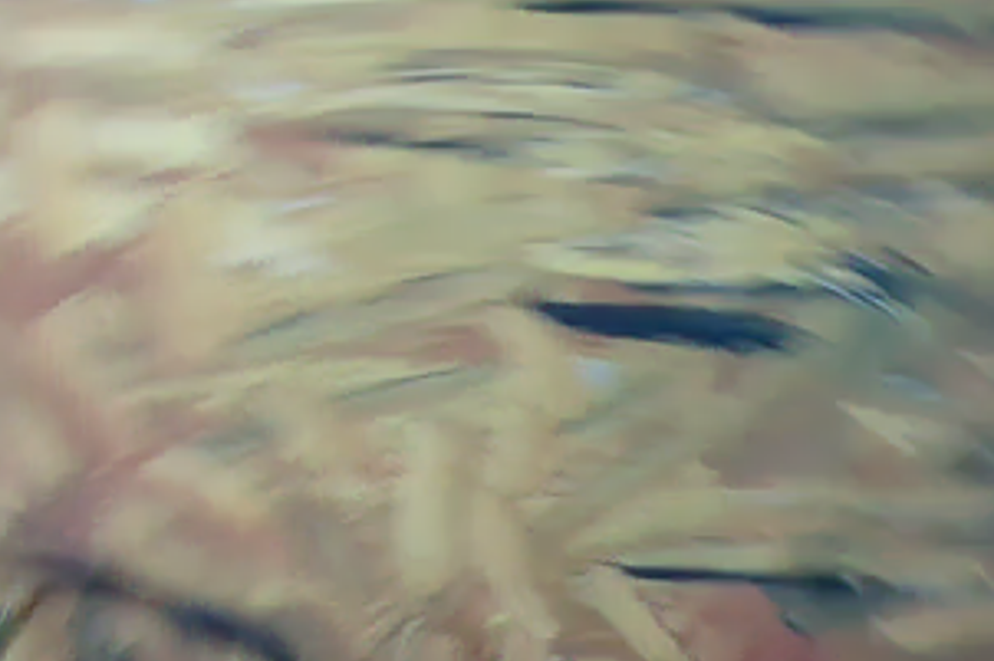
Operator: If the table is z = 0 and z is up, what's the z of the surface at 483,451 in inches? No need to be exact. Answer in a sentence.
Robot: The surface at 483,451 is 0 inches above the table.
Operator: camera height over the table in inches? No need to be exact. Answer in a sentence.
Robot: The camera is 13 inches above the table.
